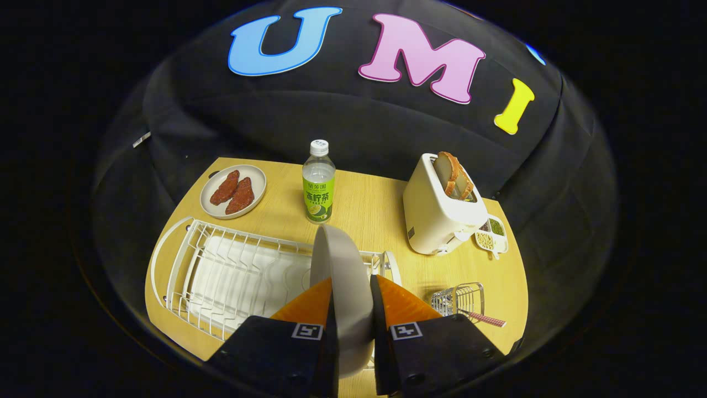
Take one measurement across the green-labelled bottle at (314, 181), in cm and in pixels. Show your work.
Real size ≈ 5.9 cm
Edge pixels: (302, 181), (334, 181)
Size in pixels = 334 - 302 = 32 px
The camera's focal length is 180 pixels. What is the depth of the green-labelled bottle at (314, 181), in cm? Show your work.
Distance from the camera = focal length · real size / size in pixels = 180 · 5.9 / 32 = 33.2 cm
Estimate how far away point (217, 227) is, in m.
0.280
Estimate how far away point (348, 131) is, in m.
0.507
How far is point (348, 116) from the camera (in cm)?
46.3
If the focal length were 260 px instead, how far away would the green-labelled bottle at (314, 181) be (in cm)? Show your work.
Distance from the camera = focal length · real size / size in pixels = 260 · 5.9 / 32 = 47.9 cm
